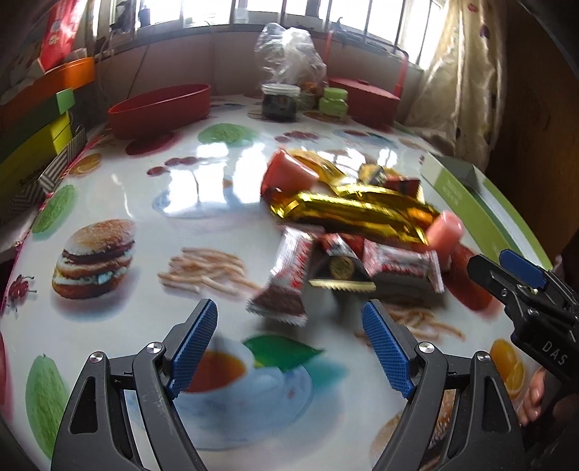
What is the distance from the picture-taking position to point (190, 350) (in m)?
0.08

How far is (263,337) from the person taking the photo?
118mm

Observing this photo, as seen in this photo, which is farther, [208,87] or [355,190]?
[208,87]

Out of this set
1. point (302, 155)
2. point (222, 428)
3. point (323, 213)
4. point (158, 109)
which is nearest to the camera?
point (222, 428)

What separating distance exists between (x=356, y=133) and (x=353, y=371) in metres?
0.37

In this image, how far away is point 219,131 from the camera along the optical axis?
29.4 cm

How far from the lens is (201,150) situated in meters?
0.25

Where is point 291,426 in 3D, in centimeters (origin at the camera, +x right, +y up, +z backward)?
(0.2, -9.3, -8.5)

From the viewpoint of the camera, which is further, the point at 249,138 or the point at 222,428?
the point at 249,138

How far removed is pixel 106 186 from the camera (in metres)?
0.19

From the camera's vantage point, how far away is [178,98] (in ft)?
0.87

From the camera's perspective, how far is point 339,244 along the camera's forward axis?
137 millimetres

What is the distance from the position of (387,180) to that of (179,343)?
0.690ft

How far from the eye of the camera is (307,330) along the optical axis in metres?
0.12

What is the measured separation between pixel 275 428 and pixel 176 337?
2.67 inches

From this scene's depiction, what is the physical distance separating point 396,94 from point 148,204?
0.65 meters

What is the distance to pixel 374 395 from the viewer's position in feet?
0.32

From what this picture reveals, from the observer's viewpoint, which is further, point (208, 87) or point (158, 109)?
point (208, 87)

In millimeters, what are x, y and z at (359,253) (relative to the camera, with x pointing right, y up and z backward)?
(51, -7, -151)

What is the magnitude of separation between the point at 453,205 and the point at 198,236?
0.29 metres

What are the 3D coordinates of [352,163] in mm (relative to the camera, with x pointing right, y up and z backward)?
(84, 103, -265)

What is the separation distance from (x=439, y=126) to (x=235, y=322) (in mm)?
910

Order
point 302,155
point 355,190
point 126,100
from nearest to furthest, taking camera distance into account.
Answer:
point 355,190 < point 302,155 < point 126,100
